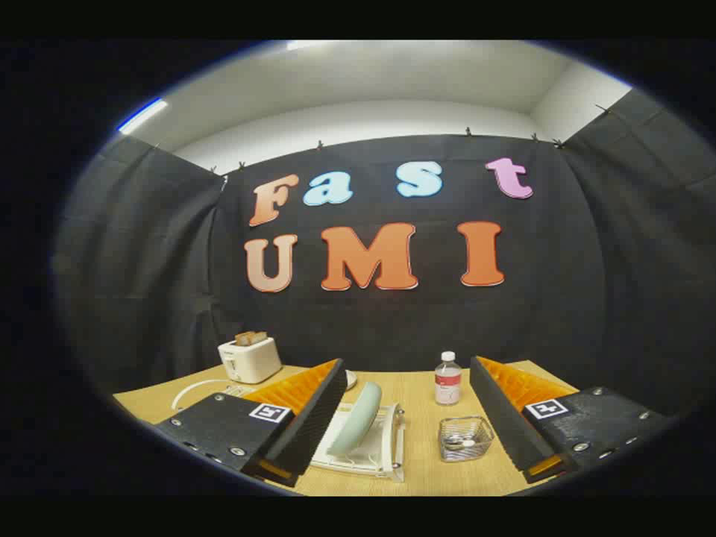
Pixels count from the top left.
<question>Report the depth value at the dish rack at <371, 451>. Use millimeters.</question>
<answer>278 mm</answer>
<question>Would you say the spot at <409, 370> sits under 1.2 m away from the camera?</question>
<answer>yes</answer>
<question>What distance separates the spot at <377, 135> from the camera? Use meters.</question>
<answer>0.845 m</answer>
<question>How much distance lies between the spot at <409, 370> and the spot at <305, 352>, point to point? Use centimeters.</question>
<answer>39.6 cm</answer>
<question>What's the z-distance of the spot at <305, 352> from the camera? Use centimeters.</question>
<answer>76.4 cm</answer>
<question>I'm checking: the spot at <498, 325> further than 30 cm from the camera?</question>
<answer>yes</answer>
